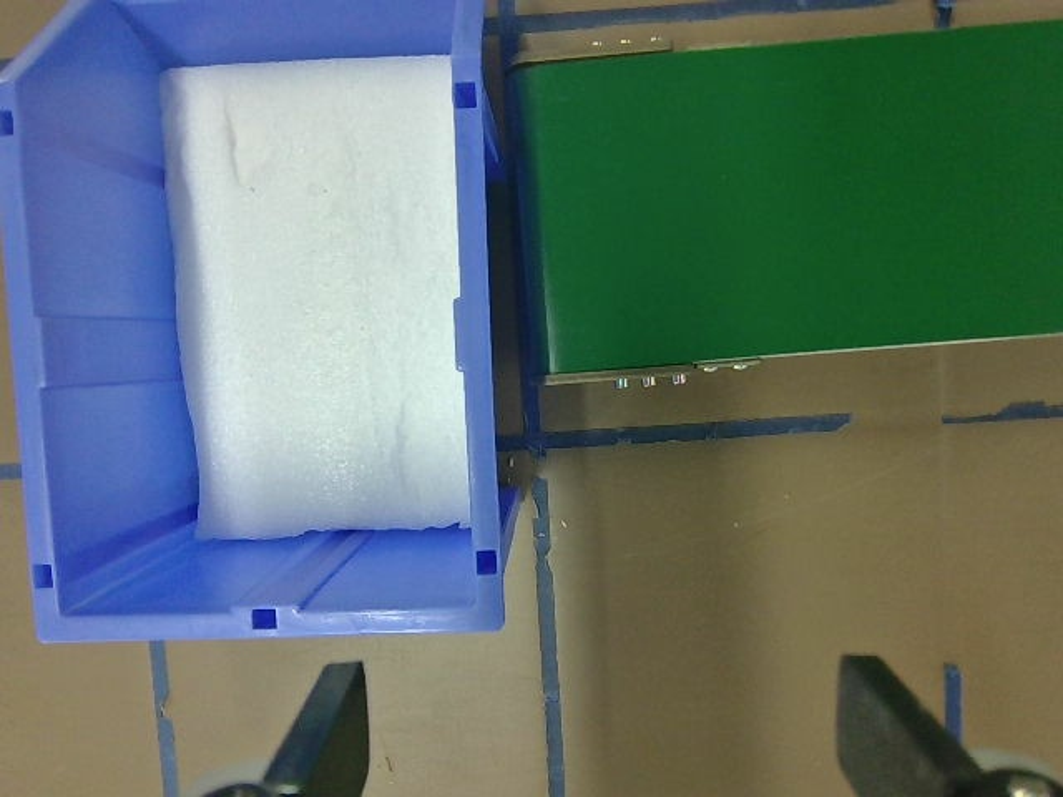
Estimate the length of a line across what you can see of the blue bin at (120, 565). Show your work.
Physical size ≈ 21.5 cm
Edge pixels: (12, 331), (487, 302)
Size in the image = √((487 − 12)² + (331 − 302)²) = 476 px
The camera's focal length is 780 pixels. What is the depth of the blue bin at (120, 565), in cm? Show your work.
Distance from the camera = focal length × physical size ÷ size in the image = 780 × 21.5 ÷ 476 = 35.2 cm
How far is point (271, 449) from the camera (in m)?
0.446
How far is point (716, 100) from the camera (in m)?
0.386
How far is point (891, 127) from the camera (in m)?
0.384
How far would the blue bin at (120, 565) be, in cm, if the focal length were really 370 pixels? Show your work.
Distance from the camera = focal length × physical size ÷ size in the image = 370 × 21.5 ÷ 476 = 16.7 cm
